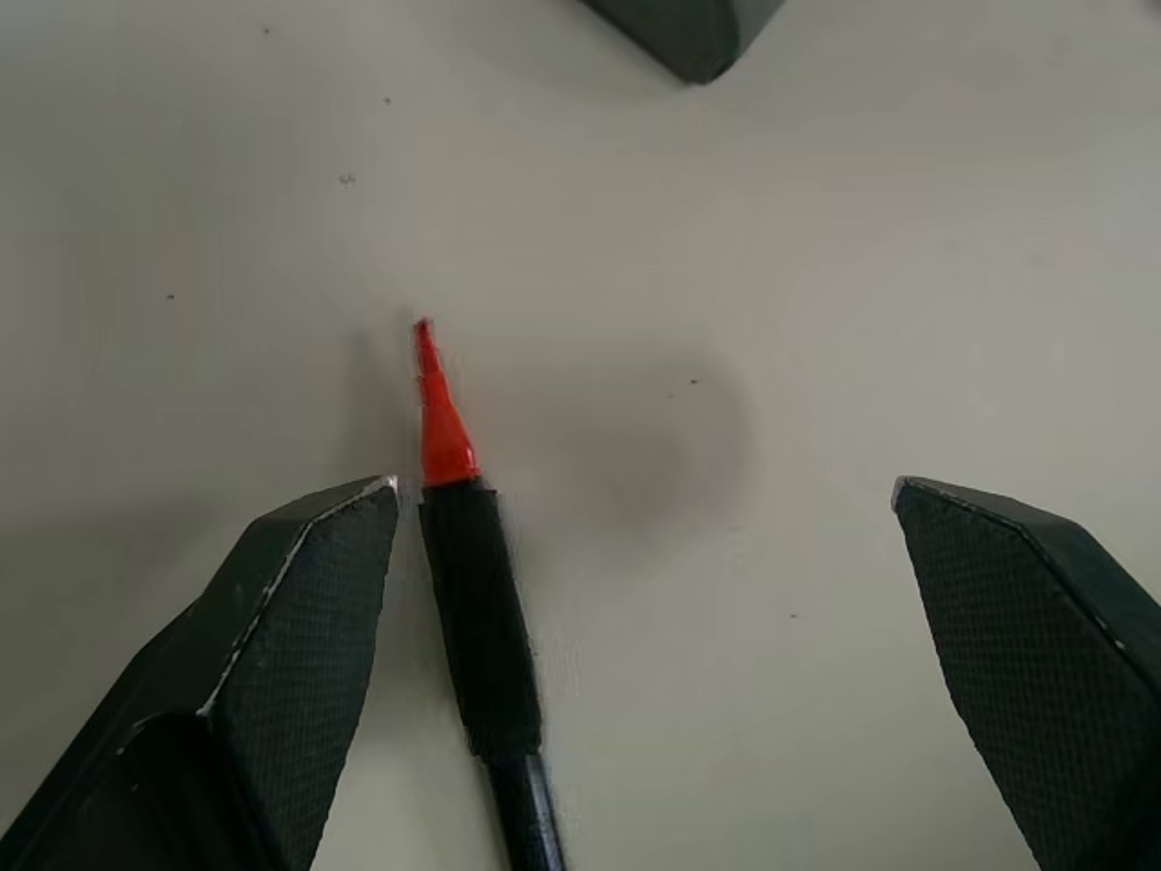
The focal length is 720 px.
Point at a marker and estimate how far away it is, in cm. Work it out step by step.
Position in the image: (476, 599)
Edge pixels: (438, 606), (518, 589)
Size in the image = √((518 - 438)² + (606 - 589)²) = 82 px
Real size ≈ 1.3 cm
Distance = focal length × real size / size in the image = 720 × 1.3 / 82 = 11.4 cm
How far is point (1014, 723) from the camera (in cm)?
7.4
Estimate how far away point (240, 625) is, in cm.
6.2
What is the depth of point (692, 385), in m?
0.135
